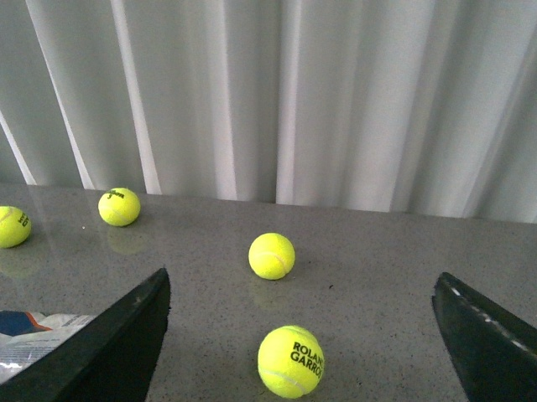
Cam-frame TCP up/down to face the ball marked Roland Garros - down
